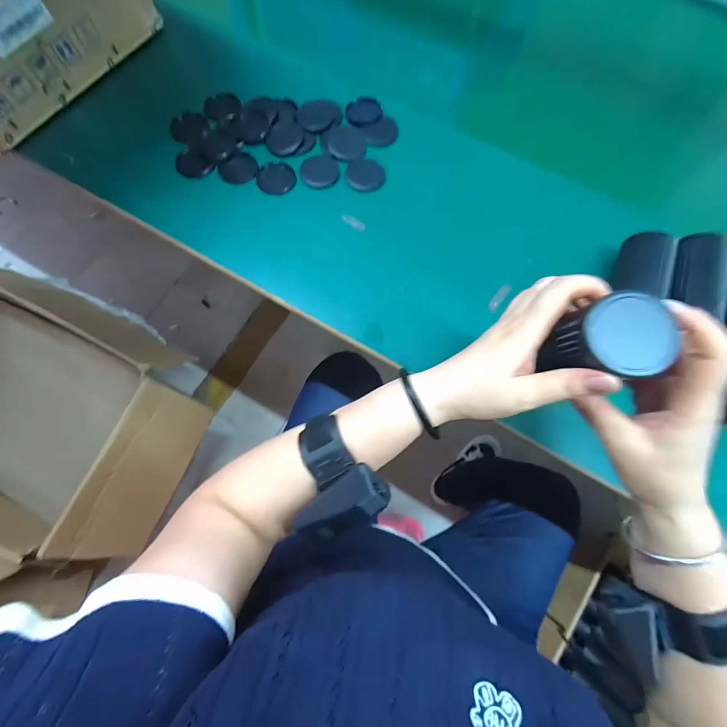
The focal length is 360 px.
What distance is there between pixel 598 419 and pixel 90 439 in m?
1.125

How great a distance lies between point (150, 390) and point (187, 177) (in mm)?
466

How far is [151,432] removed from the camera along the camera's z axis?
76.3 cm

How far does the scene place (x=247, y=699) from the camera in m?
0.152

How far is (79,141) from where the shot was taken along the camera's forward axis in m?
0.484

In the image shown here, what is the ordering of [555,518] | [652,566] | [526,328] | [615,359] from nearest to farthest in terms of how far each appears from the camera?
[615,359] < [526,328] < [652,566] < [555,518]

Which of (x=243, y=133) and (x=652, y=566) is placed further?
(x=243, y=133)

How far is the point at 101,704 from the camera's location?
13.8cm

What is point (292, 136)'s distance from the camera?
0.485 m

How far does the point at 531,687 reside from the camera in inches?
8.28

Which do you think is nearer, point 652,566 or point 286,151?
point 652,566

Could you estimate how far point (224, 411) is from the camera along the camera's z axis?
1.105 meters

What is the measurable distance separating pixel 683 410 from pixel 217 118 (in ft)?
1.997

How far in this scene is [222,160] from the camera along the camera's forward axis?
474 millimetres

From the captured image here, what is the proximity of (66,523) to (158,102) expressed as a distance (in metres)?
0.731

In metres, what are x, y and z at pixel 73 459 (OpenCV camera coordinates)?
(-0.747, 0.247, 0.915)

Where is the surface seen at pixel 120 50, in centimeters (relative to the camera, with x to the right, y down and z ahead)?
(-35.8, -46.0, 52.3)

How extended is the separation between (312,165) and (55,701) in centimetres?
52.6

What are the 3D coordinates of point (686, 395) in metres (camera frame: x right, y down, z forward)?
(0.198, 0.020, 0.218)

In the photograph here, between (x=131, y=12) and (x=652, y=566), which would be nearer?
(x=652, y=566)

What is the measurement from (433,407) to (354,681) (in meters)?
0.158

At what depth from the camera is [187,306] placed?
123.4 centimetres

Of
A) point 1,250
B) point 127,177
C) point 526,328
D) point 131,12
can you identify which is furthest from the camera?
point 1,250
